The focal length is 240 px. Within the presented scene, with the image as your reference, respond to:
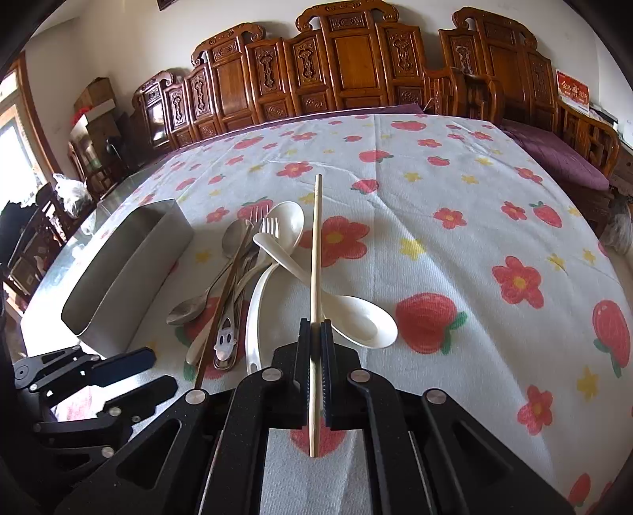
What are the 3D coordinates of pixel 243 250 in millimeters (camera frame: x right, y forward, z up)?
(-72, 238, 17)

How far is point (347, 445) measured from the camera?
0.115m

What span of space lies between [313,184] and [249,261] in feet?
0.475

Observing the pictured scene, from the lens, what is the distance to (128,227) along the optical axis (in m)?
0.288

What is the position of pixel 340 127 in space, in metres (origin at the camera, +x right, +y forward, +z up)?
(0.055, 0.475, 0.308)

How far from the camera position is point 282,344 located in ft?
0.558

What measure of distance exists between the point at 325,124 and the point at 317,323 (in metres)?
0.537

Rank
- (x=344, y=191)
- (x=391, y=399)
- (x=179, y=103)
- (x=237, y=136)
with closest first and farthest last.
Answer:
1. (x=391, y=399)
2. (x=344, y=191)
3. (x=237, y=136)
4. (x=179, y=103)

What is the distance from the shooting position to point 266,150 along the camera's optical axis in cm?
45.6

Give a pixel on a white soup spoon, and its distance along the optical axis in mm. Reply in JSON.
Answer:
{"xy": [356, 317], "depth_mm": 168}

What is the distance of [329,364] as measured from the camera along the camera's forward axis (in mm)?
88

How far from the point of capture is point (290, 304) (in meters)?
0.193

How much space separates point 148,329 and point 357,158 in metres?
0.361

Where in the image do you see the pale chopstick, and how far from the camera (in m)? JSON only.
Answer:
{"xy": [317, 254], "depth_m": 0.157}

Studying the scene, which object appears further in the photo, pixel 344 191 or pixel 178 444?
pixel 344 191

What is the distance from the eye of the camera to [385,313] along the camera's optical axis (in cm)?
16.1

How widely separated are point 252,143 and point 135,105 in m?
1.727

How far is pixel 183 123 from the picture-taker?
4.126 ft

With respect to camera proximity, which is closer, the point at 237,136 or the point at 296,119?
the point at 237,136
